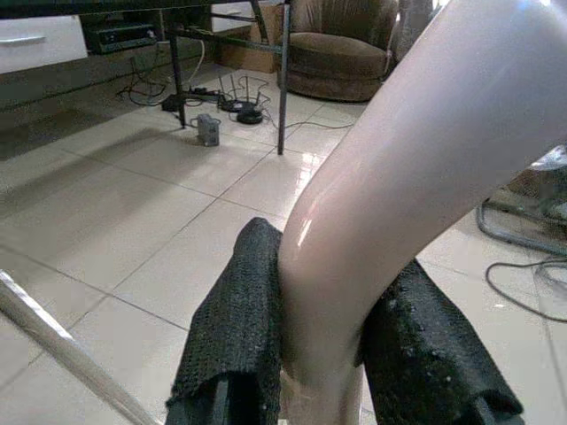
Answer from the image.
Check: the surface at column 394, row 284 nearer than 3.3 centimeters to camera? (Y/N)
N
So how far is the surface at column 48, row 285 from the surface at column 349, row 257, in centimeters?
99.4 centimeters
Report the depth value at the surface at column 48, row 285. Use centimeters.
85.2 centimeters
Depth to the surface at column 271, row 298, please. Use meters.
0.062 meters
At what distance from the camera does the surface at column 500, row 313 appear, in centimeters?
86.6 centimeters
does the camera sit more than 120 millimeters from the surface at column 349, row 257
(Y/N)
N
